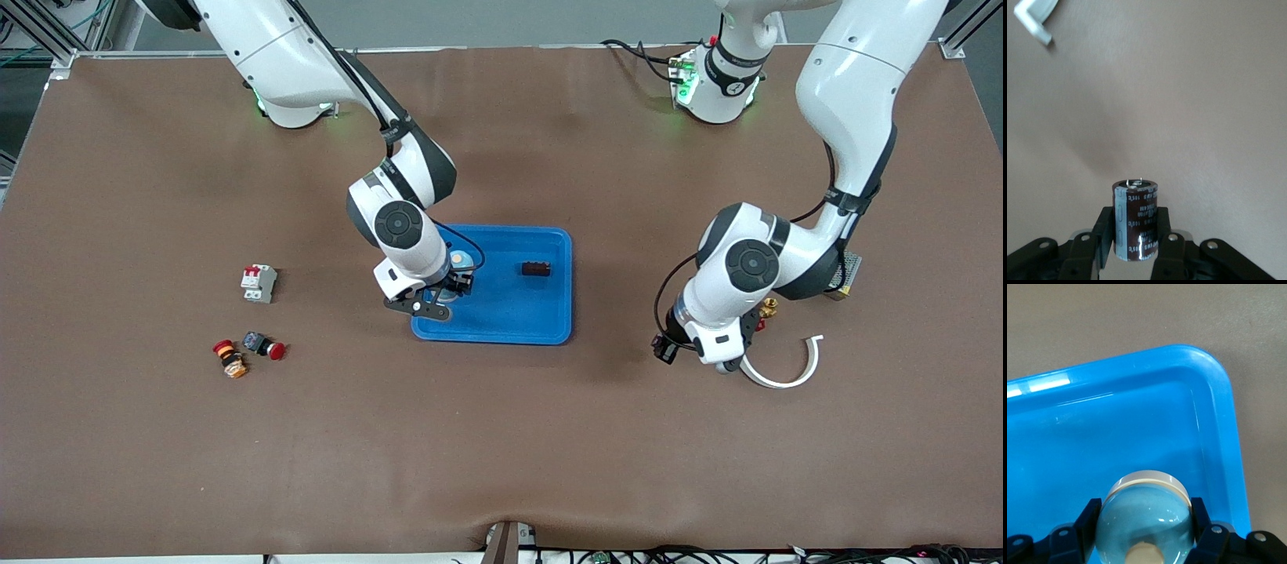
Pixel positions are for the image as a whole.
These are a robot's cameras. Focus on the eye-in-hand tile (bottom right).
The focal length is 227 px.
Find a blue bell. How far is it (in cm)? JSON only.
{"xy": [1145, 515], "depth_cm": 11.8}
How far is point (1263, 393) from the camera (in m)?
0.181
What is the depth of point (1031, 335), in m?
0.179
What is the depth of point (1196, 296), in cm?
16.9
